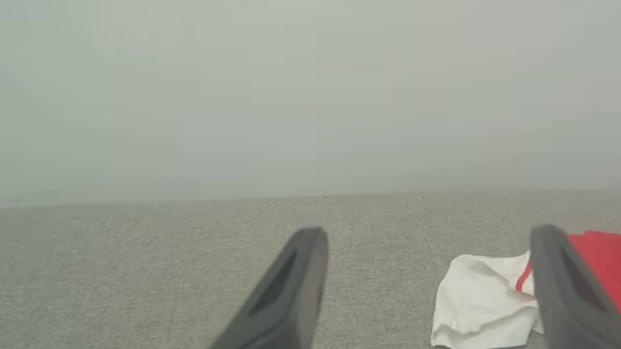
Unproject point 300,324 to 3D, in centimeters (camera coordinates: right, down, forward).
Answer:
(-0.2, 2.5, 8.6)

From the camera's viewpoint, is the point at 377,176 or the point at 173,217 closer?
the point at 173,217

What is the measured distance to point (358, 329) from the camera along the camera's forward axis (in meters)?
0.280

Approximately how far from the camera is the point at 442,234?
0.368 metres

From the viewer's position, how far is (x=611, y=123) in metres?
0.600

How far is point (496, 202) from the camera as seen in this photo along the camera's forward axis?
0.419 m

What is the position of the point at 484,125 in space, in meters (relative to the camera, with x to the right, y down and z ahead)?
(0.210, -0.063, 0.606)

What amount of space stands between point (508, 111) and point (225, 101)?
0.327m

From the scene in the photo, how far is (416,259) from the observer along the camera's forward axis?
339 millimetres

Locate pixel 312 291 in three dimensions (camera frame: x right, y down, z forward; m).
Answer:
(0.000, 0.021, 0.093)

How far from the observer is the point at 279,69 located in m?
0.590

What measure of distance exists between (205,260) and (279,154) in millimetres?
288

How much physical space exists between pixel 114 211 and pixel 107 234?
0.044 metres

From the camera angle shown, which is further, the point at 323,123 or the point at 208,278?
the point at 323,123

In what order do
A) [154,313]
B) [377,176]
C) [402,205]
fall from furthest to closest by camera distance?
[377,176] → [402,205] → [154,313]

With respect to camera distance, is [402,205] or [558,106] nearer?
[402,205]

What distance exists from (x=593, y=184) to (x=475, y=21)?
285 millimetres

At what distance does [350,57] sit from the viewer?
1.902ft

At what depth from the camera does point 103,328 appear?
302 mm

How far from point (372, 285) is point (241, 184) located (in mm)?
358

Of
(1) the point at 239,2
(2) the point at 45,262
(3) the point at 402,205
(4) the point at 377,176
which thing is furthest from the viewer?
(4) the point at 377,176

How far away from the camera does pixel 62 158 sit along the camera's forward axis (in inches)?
25.38

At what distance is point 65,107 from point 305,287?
1.934ft
